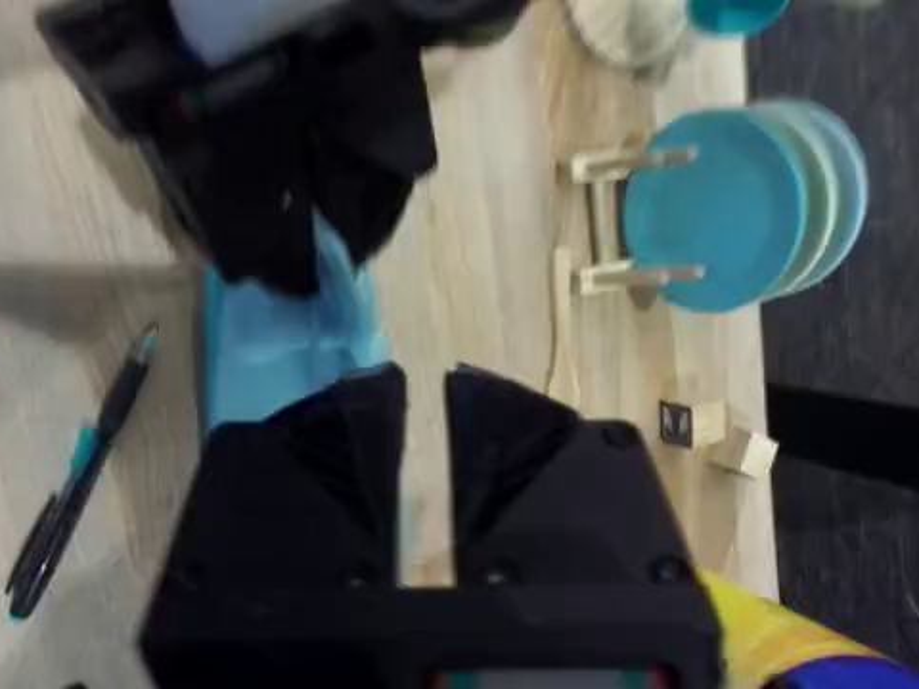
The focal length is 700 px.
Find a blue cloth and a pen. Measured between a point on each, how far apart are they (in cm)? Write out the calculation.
Blue cloth: at (286, 343), depth ≈ 27.7 cm
Pen: at (56, 523), depth ≈ 32.5 cm
Offset across the image ≈ 14.3 cm
Depth offset = 32.5 − 27.7 = 4.8 cm
Straight-line distance = √(offset across the image² + depth offset²) = √(14.3² + 4.8²) = 15.1 cm
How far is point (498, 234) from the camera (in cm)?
42.3
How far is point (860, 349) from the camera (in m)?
1.934
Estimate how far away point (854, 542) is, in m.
2.061
